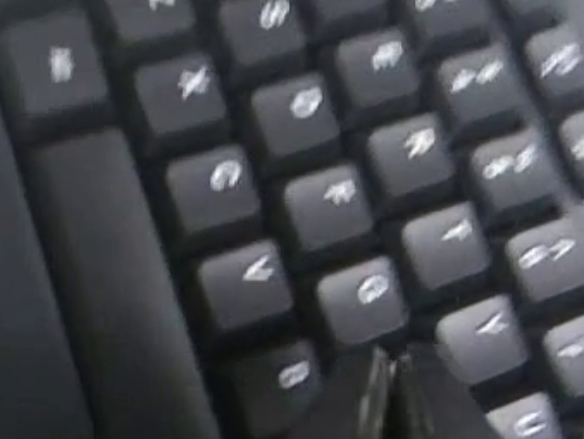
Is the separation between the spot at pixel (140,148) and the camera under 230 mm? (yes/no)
yes
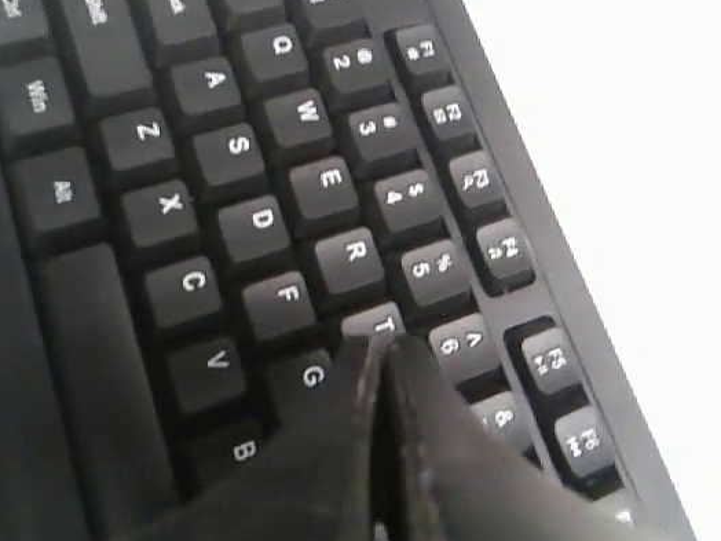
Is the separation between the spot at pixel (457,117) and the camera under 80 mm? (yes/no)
no
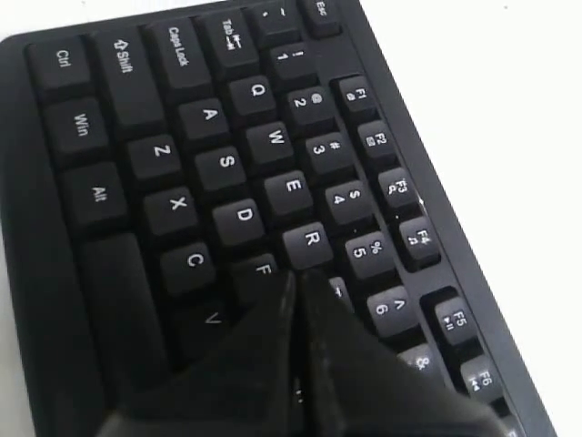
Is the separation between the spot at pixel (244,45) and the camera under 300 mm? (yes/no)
yes
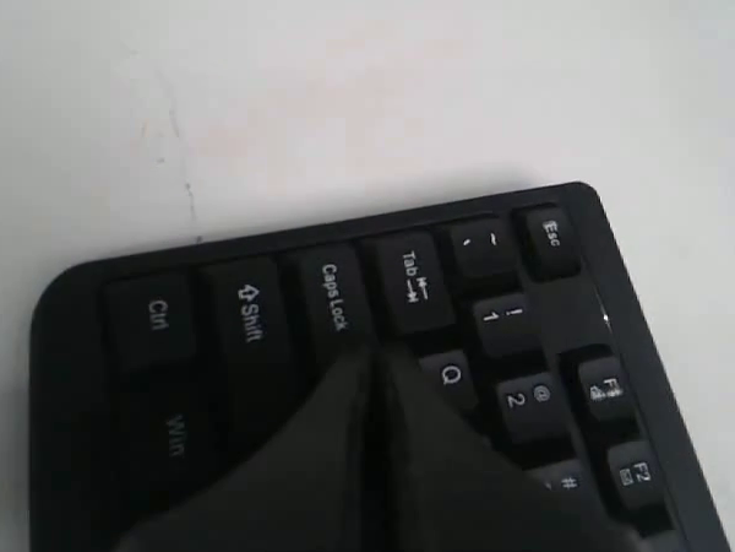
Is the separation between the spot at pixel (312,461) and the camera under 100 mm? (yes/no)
yes
